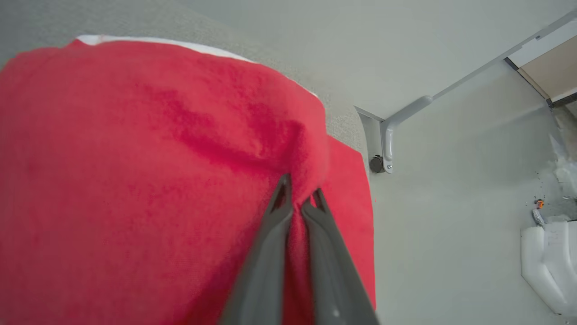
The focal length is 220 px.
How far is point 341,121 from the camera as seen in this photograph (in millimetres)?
249

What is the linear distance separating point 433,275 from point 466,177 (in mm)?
571

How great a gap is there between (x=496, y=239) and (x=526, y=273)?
0.240 metres

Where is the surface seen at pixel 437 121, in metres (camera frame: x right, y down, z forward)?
(0.748, -0.201, 1.103)

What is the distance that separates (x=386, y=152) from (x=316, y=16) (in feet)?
1.568

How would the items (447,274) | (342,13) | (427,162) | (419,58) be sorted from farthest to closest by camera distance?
(427,162), (447,274), (419,58), (342,13)

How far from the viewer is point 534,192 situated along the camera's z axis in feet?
4.450

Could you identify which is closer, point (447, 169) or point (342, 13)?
point (342, 13)

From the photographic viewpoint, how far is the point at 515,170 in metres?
1.342

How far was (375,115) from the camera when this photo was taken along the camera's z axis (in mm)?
778

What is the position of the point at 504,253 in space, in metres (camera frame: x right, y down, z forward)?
(1.014, 0.434, 0.994)

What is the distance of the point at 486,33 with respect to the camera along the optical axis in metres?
0.474

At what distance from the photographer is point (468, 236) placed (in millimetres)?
922

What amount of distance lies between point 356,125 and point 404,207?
26.39 inches

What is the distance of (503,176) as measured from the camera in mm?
1240

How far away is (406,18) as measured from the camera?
0.473 meters

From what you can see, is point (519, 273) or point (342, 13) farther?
point (519, 273)

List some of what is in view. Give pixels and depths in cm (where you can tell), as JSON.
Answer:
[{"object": "red garment", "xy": [135, 158]}, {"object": "metal bracket", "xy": [387, 135], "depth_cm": 77.0}]
